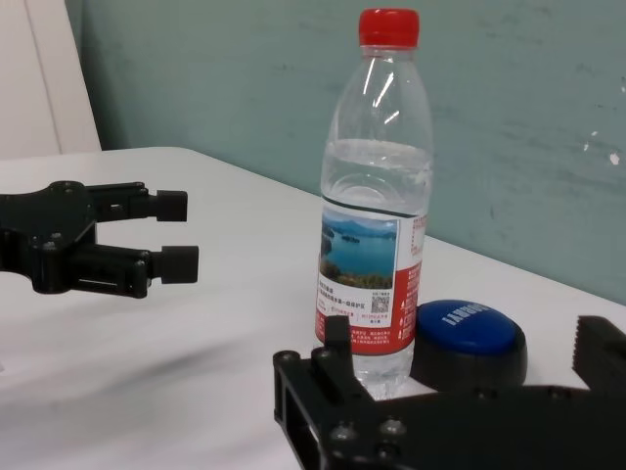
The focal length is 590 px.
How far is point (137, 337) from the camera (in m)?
0.430
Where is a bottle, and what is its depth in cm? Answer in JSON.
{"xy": [372, 206], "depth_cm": 31.6}
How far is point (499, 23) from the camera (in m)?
0.561
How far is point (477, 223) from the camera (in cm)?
62.7
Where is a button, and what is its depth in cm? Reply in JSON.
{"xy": [469, 337], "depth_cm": 37.7}
